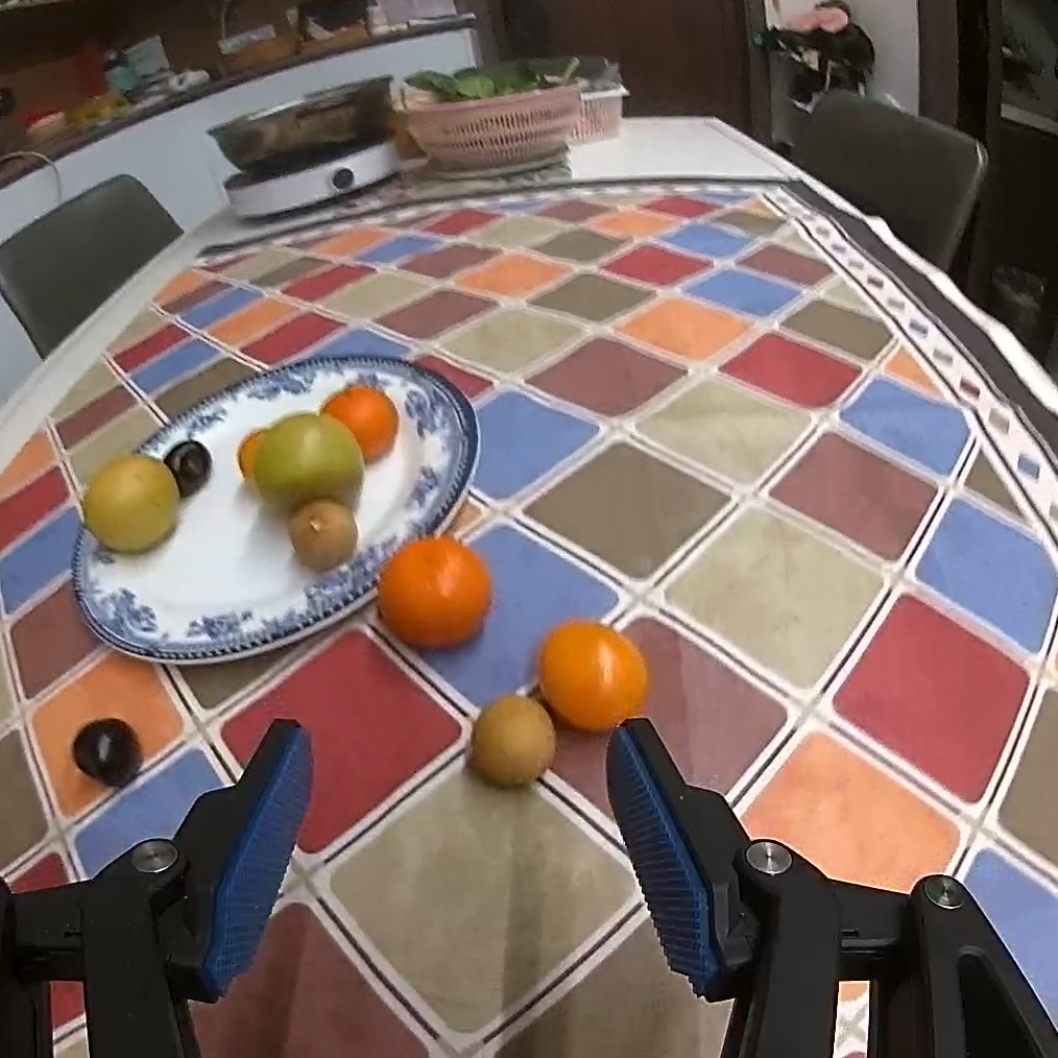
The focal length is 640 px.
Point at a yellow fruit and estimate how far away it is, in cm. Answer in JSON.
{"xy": [510, 751], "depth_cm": 17.8}
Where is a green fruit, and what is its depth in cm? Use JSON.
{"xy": [134, 502], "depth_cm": 27.4}
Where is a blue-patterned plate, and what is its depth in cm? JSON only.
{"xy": [220, 591], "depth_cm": 26.8}
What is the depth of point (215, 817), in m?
0.086
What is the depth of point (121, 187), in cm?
84.6
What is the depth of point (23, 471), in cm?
40.3
